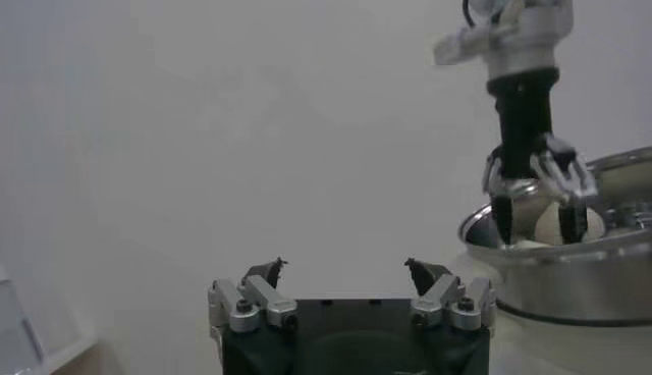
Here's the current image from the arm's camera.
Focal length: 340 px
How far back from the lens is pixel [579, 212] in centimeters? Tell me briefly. About 29.7 cm.
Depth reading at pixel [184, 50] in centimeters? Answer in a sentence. The camera is 64.4 cm from pixel [184, 50].
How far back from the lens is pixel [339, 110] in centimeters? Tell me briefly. 64.0 cm, roughly.
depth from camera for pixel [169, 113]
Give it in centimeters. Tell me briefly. Roughly 65.4 cm.
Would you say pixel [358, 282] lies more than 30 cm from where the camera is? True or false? true
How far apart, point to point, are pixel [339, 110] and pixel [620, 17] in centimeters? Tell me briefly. Roughly 56.1 cm.
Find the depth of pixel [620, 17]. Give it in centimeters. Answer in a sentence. Its depth is about 63.1 cm.
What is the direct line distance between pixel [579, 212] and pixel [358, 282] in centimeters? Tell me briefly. Somewhere around 43.7 cm.
